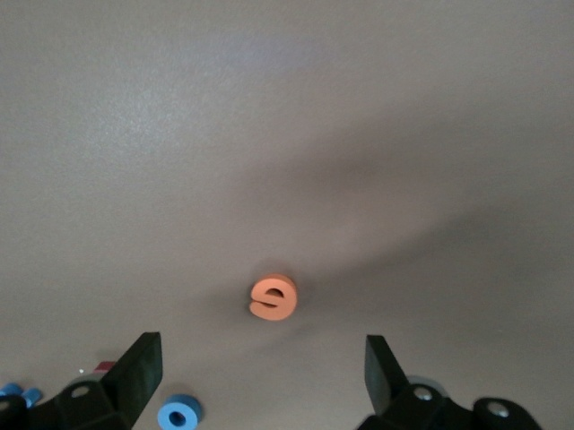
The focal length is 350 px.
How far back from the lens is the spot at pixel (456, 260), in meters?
About 0.190 meters.
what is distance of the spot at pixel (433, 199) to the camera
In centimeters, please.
About 18.3 centimeters.
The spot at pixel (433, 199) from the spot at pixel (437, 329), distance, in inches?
About 3.1 inches.
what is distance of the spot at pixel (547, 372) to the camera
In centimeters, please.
About 20.5 centimeters.
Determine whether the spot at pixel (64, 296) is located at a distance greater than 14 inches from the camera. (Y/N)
N.
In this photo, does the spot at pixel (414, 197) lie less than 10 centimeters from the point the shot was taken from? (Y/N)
N.
